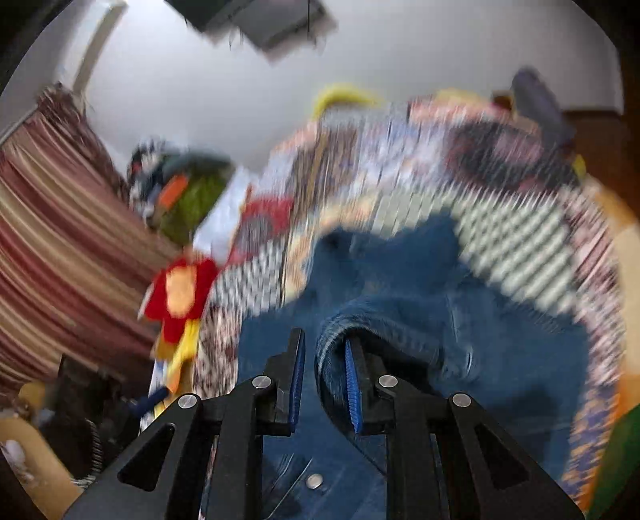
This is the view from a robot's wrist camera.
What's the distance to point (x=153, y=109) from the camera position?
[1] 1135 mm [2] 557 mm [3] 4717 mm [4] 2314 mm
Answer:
1
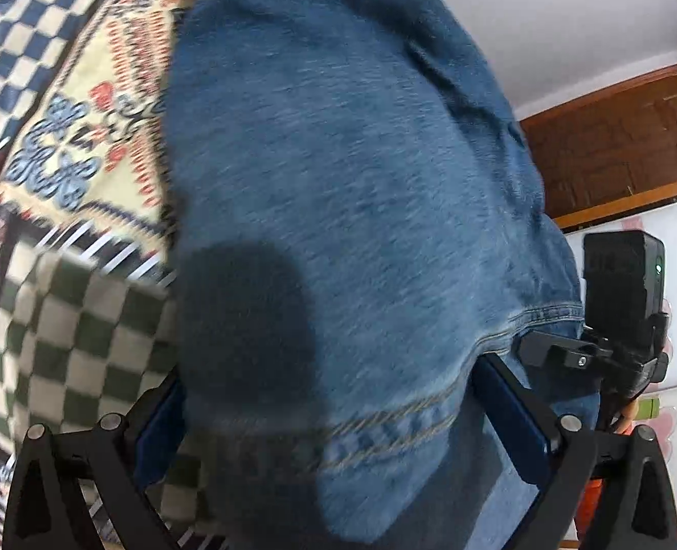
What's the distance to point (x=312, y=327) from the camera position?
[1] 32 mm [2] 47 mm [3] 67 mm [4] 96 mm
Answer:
3
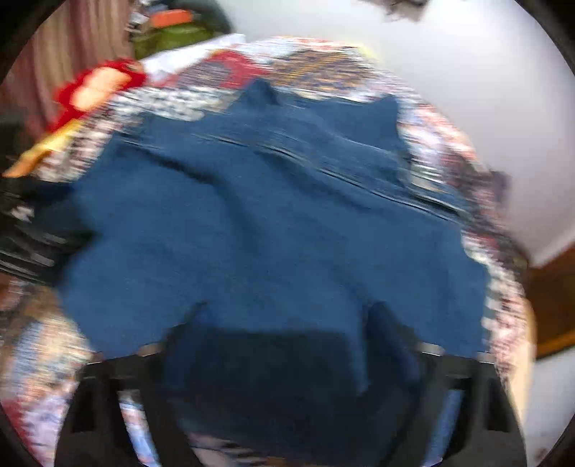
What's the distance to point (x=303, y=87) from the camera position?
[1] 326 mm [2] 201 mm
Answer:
1
